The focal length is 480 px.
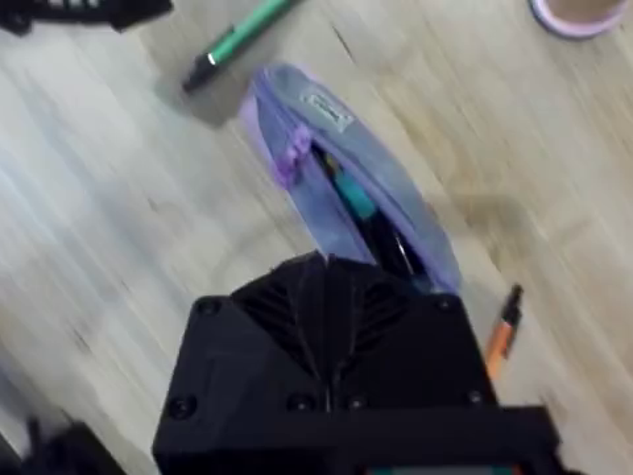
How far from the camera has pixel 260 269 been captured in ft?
1.377

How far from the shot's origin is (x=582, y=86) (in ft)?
1.297

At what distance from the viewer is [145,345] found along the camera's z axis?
1.411ft

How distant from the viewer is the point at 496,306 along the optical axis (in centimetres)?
41.9

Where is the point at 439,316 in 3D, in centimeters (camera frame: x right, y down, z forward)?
(3.8, 2.4, 14.9)

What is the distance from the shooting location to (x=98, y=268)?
423mm

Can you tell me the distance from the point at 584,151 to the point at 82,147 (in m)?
0.425

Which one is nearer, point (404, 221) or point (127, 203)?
point (404, 221)

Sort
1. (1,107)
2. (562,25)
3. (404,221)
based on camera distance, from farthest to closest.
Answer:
(1,107) > (562,25) > (404,221)

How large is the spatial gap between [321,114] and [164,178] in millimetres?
158

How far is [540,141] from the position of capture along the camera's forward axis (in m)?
0.401

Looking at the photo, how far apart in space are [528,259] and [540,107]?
0.420ft

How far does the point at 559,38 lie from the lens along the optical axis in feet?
1.284

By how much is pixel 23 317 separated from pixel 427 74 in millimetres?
409

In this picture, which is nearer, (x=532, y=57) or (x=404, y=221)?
(x=404, y=221)

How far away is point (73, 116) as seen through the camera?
40.9 cm

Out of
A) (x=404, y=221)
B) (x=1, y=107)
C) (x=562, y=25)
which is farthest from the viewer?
(x=1, y=107)

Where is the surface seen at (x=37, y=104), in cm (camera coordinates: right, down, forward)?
(-23.6, -11.2, 40.9)

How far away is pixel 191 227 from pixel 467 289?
24.4cm

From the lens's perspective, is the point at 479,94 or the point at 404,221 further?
the point at 479,94

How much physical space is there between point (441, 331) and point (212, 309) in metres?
0.071

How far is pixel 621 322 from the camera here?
41.9 centimetres

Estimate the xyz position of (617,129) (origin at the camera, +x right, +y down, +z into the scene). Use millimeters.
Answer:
(252, -90, 399)
